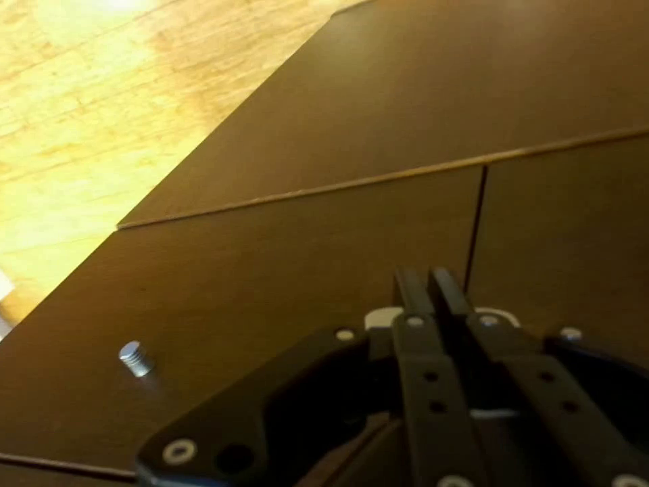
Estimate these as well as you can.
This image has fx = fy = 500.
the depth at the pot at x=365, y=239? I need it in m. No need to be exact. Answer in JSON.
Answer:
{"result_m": null}
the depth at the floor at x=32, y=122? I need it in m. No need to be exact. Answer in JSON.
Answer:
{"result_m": 1.6}
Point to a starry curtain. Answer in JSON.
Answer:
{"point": null}
